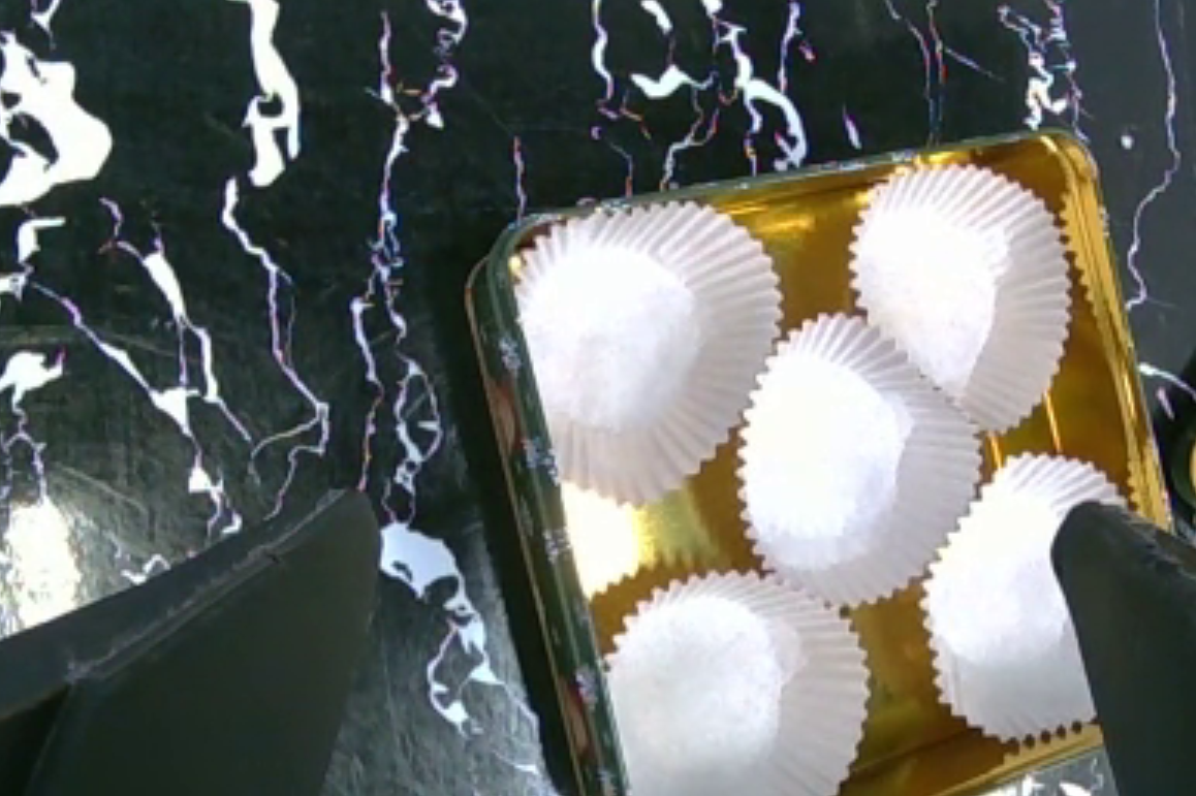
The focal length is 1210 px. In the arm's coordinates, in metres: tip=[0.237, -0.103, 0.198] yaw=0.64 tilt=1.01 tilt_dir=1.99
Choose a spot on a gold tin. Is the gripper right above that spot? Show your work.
Gold tin: at (921, 763)
Going straight down, the gripper lands at: (489, 515)
Gap right in the picture ≈ 0.113 m
Gap up in the picture ≈ -0.066 m
Picture right, in the arm's axes = (cos(yaw), sin(yaw)) = (cos(0.64), sin(0.64)) = (0.802, 0.597)
Picture up, in the arm's axes = (-sin(yaw), cos(yaw)) = (-0.597, 0.802)
Move = gap right × picture right + gap up × picture up = 0.113 × (0.802, 0.597) + (-0.066) × (-0.597, 0.802) = (0.130, 0.015) m
Goal = tip + move = (0.237, -0.103) + (0.130, 0.015) = (0.367, -0.088) m
Distance to move = √(0.130² + 0.015²) = 0.131 m
Lined up (within 0.02 m)? 0.131 ≥ 0.02, so no
